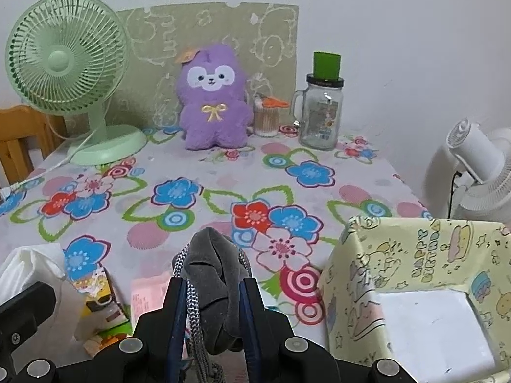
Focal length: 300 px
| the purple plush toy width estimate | 0.127 metres |
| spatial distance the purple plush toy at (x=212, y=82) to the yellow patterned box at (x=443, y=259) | 0.474 metres |
